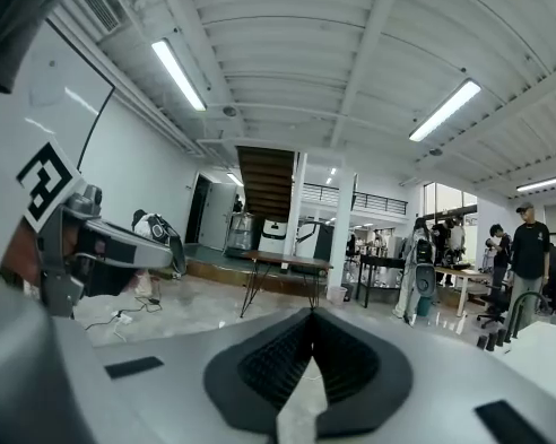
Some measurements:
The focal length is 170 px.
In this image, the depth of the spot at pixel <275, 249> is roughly 383.0 cm.
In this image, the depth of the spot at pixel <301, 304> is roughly 248.6 cm.
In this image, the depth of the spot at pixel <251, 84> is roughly 206.4 cm.
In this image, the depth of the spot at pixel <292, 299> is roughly 265.8 cm.
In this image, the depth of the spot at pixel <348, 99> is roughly 178.1 cm.
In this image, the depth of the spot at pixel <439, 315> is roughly 183.7 cm.
